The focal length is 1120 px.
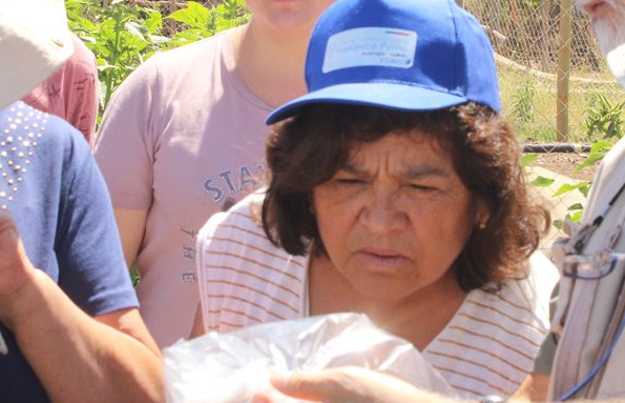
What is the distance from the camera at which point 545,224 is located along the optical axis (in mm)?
2301

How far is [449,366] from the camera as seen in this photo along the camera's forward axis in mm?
2078

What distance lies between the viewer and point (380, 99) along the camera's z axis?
2.02 meters

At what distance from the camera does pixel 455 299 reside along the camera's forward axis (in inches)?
86.5

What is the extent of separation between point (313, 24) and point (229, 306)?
1.16 meters

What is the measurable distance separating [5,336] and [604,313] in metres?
1.02

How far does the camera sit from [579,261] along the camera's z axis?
1739mm

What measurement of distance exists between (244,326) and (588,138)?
703 cm

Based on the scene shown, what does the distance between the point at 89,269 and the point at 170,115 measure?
894 mm

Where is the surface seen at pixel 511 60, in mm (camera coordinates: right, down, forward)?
(1734, -1229, 9714)

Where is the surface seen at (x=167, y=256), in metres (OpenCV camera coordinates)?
(-0.38, 0.14, 2.94)

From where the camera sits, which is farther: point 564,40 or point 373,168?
point 564,40

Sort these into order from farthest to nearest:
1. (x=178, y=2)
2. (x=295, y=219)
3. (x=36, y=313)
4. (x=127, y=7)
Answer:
(x=178, y=2), (x=127, y=7), (x=295, y=219), (x=36, y=313)

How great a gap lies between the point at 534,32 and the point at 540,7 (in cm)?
24

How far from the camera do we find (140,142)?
2936 mm

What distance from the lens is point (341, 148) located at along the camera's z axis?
6.98ft

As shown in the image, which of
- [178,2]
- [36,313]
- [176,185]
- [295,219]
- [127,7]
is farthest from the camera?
[178,2]

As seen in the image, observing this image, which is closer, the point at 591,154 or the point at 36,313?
the point at 36,313

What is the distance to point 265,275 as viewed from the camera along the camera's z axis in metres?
2.26

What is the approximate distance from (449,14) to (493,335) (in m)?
0.62

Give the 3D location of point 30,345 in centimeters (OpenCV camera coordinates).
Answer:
(-48, 24, 194)

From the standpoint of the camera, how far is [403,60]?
2112 millimetres

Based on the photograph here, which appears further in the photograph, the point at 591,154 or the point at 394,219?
the point at 591,154
